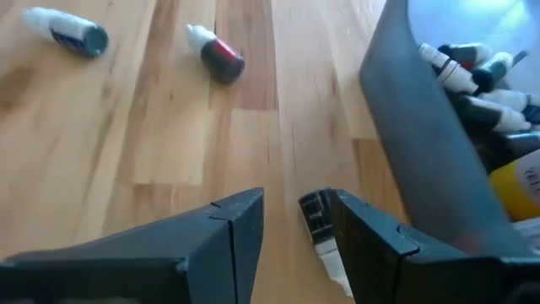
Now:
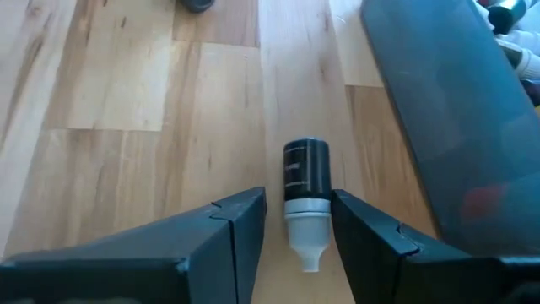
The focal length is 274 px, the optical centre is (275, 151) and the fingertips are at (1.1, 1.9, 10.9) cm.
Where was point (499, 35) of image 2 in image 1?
[482, 94]
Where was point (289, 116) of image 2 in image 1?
[305, 169]
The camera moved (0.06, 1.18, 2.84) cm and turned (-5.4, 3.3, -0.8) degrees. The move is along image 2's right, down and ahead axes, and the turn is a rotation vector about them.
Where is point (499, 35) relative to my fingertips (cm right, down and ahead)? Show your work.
Match in image 1: (482, 94)
Lens distortion: small
With the camera's turn undone = (482, 94) rotated by (5.4, -3.3, 0.8) degrees = (464, 72)
Parallax in y = 72 − 35 = 37 px
Pixels from centre = 72 − 151 = -79 px
Depth = (focal length × move down − pixels from centre × move ahead) ÷ parallax = (274 × 1.18 − (-79) × 2.84) ÷ 37 = (323.32 − (-224.36)) ÷ 37 = 547.68 ÷ 37 = 14.8 cm
Right of the camera ≈ 12.3 cm
Down from the camera ≈ -6.3 cm
From the fingertips = (right, down, depth) − fingertips = (12.3, -6.3, 14.8) − (1.1, 1.9, 10.9) = (11.2, -8.2, 3.9) cm
Between the fingers? no
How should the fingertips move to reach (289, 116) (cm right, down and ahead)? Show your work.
Match in image 1: (305, 169)
Lens distortion: small
With the camera's turn undone = (305, 169) rotated by (5.4, -3.3, 0.8) degrees = (289, 143)
Parallax in y = 143 − 116 = 27 px
Pixels from centre = 143 − 151 = -8 px
Depth = (focal length × move down − pixels from centre × move ahead) ÷ parallax = (274 × 1.18 − (-8) × 2.84) ÷ 27 = (323.32 − (-22.72)) ÷ 27 = 346.04 ÷ 27 = 12.8 cm
Right of the camera = (x − centre x) × depth ÷ focal length = (289 − 275) × 12.8 ÷ 274 = 0.7 cm
Down from the camera = (y − centre y) × depth ÷ focal length = (116 − 151) × 12.8 ÷ 274 = -1.6 cm
From the fingertips = (right, down, depth) − fingertips = (0.7, -1.6, 12.8) − (1.1, 1.9, 10.9) = (-0.4, -3.5, 1.9) cm
Between the fingers? no
